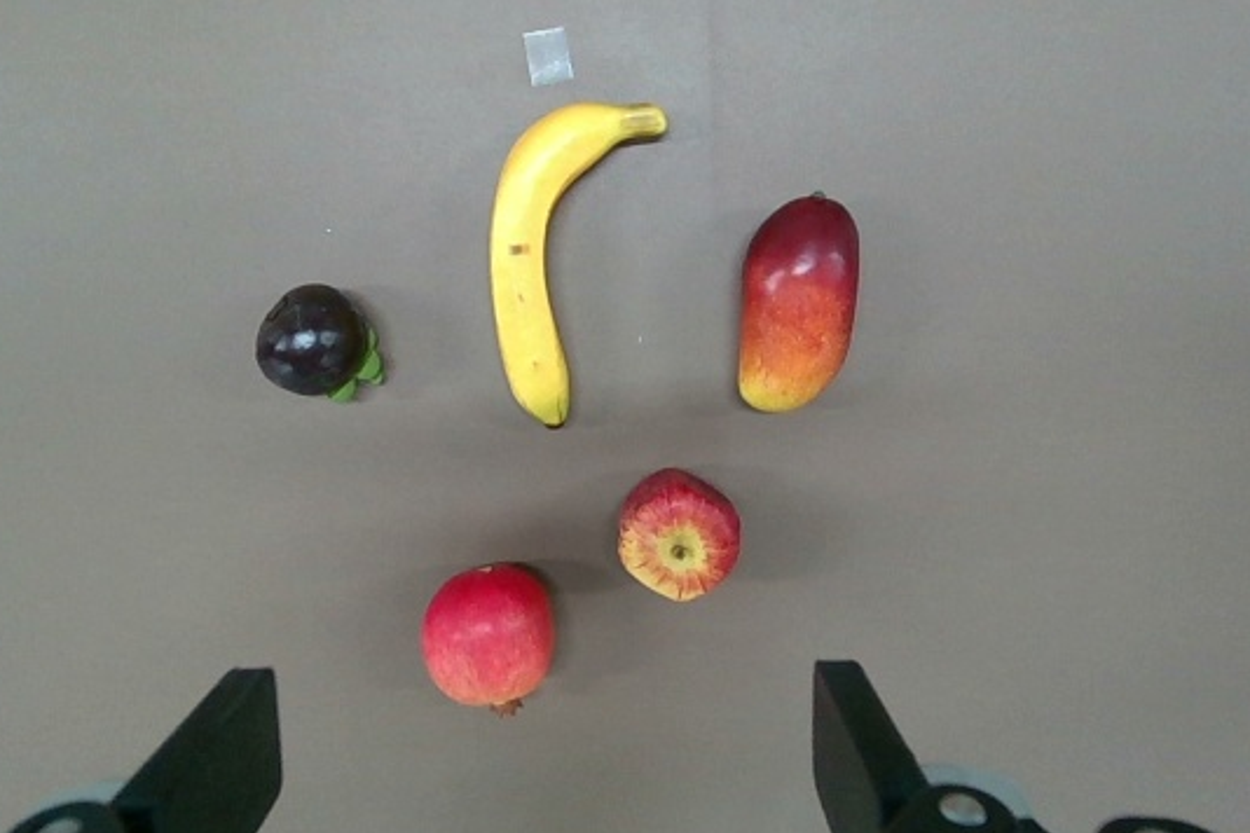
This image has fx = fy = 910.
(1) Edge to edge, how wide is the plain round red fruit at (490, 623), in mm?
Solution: ~74 mm.
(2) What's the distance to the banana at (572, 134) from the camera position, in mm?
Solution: ~492 mm.
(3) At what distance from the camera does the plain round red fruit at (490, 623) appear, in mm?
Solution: ~503 mm.
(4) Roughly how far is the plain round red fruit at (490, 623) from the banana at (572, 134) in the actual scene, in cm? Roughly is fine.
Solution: ~27 cm.
